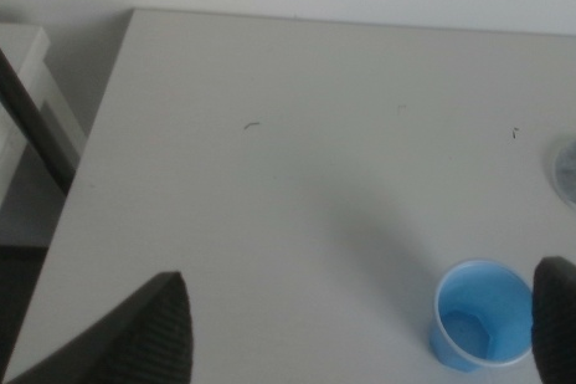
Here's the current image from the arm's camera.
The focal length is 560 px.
**Question:** How far across, left or right, is the dark slanted bar at pixel (1, 73) from the jaws? Report lengths in cm.
**Answer:** left 25.2 centimeters

**Question:** my fingertips and the cup at pixel (483, 328): how far apart? Report lengths in cm.
**Answer:** 35.2 centimeters

**Question:** How far in front of the tool tip does the dark slanted bar at pixel (1, 73) sit along the tool axis, ignoring sideways offset? Report lengths in cm.
**Answer:** 29.9 centimeters

